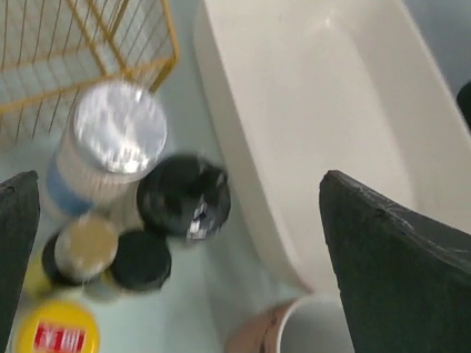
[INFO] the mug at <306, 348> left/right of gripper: right
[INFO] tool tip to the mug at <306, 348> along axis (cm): 2.3
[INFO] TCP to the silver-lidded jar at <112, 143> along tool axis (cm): 8.4
